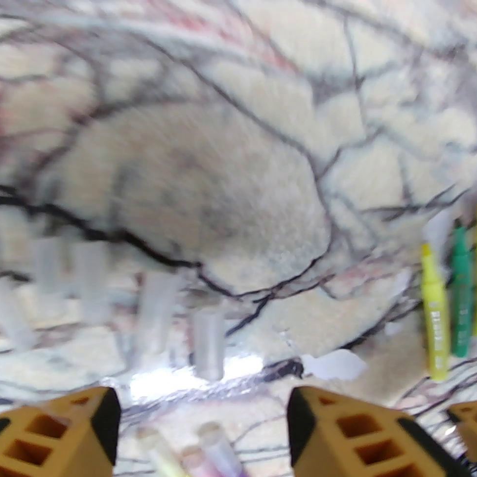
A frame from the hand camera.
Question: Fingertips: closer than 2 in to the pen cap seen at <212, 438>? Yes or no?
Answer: no

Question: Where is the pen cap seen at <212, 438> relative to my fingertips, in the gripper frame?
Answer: right by 0.4 in; down by 3.7 in; forward by 1.3 in

